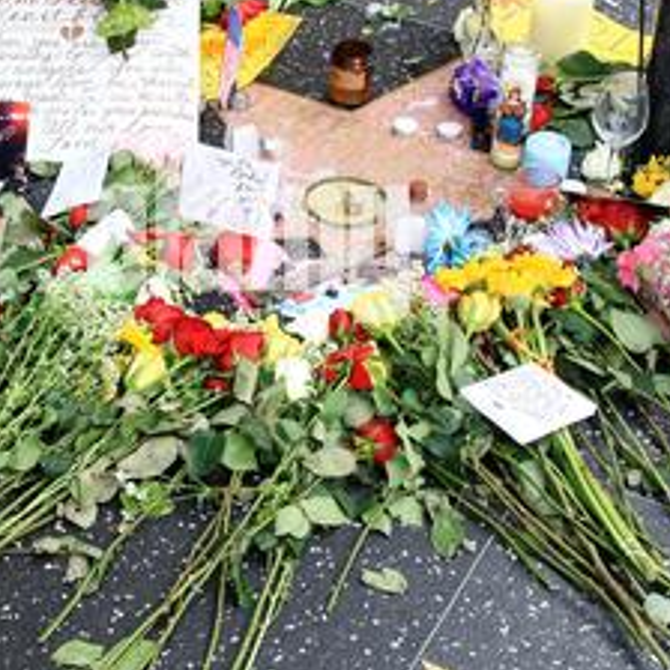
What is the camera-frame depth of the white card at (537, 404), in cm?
213.3
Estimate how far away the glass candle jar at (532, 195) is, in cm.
253.5
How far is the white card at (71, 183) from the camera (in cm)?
258.6
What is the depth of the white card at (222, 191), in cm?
252.1
